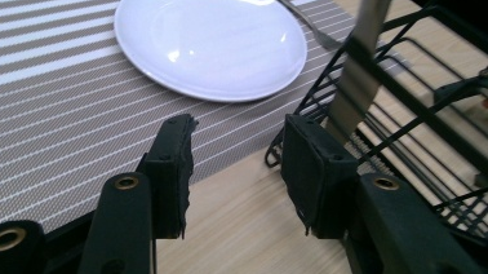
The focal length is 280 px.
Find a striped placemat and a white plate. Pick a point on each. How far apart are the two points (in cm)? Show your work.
Striped placemat: pixel (61, 111), depth ≈ 22.6 cm
White plate: pixel (211, 38), depth ≈ 30.0 cm
Difference in the image plane ≈ 14.6 cm
Depth difference = 30.0 − 22.6 = 7.4 cm
Distance = √(difference in the image plane² + depth difference²) = √(14.6² + 7.4²) = 16.4 cm
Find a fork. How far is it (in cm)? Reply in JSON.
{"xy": [329, 43], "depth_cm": 33.6}
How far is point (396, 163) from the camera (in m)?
0.26
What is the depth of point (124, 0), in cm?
29.2
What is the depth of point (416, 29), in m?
0.39
